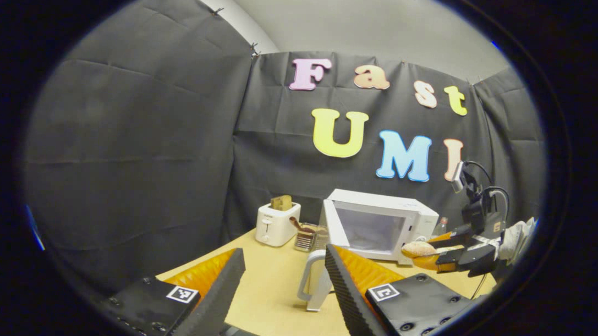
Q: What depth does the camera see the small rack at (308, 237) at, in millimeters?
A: 682 mm
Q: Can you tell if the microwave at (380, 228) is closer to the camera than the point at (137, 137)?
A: no
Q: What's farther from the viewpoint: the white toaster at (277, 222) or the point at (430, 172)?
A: the point at (430, 172)
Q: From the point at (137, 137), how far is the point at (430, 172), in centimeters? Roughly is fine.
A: 159 cm
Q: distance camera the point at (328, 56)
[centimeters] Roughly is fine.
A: 111 cm
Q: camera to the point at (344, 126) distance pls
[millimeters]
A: 1079 mm
